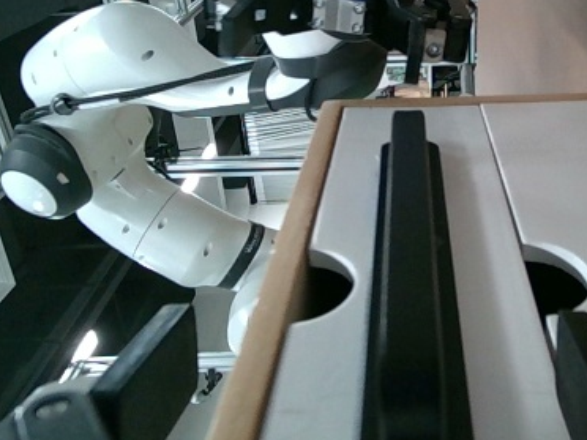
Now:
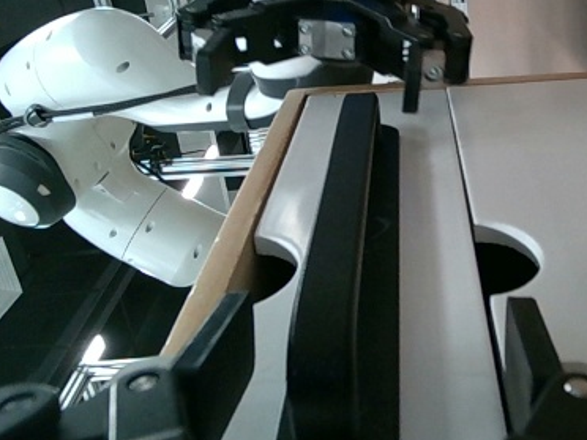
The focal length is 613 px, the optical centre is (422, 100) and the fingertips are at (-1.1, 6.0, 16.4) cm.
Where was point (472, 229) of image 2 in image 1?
[521, 248]
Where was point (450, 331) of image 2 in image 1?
[511, 349]
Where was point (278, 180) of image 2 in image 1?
[325, 192]
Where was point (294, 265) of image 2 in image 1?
[349, 280]
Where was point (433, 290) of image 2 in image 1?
[490, 308]
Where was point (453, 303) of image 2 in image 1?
[511, 322]
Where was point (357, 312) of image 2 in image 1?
[440, 328]
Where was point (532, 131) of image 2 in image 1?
[569, 151]
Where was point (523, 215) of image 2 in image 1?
[570, 236]
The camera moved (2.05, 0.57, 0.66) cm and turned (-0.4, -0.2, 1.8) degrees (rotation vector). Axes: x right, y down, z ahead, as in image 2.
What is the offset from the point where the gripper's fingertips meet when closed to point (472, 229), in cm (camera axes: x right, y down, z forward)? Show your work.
Same point in image 1: (521, 248)
Lens distortion: small
With the camera's turn undone = (521, 248) rotated by (0.4, 0.2, -1.8) degrees = (528, 240)
Parallax in x = 528 - 472 = 56 px
Pixels from centre = 528 - 422 = 106 px
Depth = (focal length × move right - pixels from centre × move ahead) / parallax = (613 × 2.05 - 106 × 0.66) / 56 = (1256.65 - 69.96) / 56 = 1186.69 / 56 = 21.2 cm
Right of the camera = (x - centre x) × depth / focal length = (472 - 422) × 21.2 / 613 = 1.7 cm
Down from the camera = (y - centre y) × depth / focal length = (229 - 100) × 21.2 / 613 = 4.5 cm
From the fingertips = (right, down, depth) - fingertips = (1.7, 4.5, 21.2) - (-1.1, 6.0, 16.4) = (2.8, -1.5, 4.8) cm
Would closing now pinch that exact spot? no
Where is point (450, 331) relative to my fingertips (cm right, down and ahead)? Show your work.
Same point in image 1: (511, 349)
Lens distortion: small
With the camera's turn undone = (511, 349) rotated by (0.4, 0.2, -1.8) degrees = (521, 341)
Parallax in x = 521 - 450 = 71 px
Pixels from centre = 521 - 422 = 99 px
Depth = (focal length × move right - pixels from centre × move ahead) / parallax = (613 × 2.05 - 99 × 0.66) / 71 = (1256.65 - 65.34) / 71 = 1191.31 / 71 = 16.8 cm
Right of the camera = (x - centre x) × depth / focal length = (450 - 422) × 16.8 / 613 = 0.8 cm
Down from the camera = (y - centre y) × depth / focal length = (331 - 100) × 16.8 / 613 = 6.3 cm
From the fingertips = (right, down, depth) - fingertips = (0.8, 6.3, 16.8) - (-1.1, 6.0, 16.4) = (1.9, 0.3, 0.4) cm
Would closing now pinch that exact spot? yes
